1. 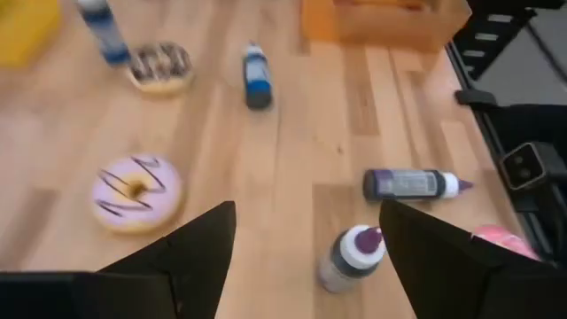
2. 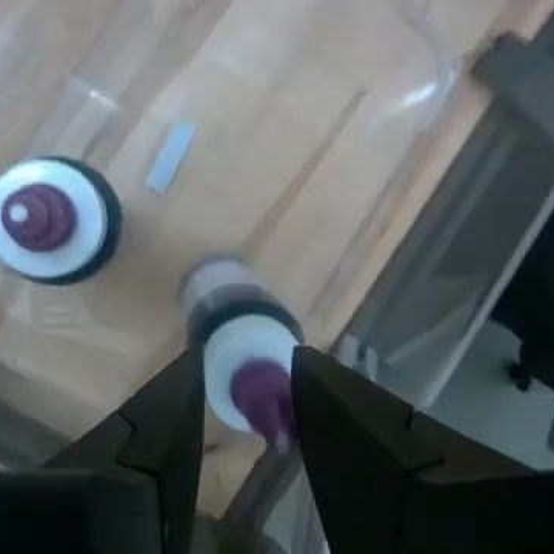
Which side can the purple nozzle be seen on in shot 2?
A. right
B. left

B. left

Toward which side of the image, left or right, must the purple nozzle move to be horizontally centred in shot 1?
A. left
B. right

A. left

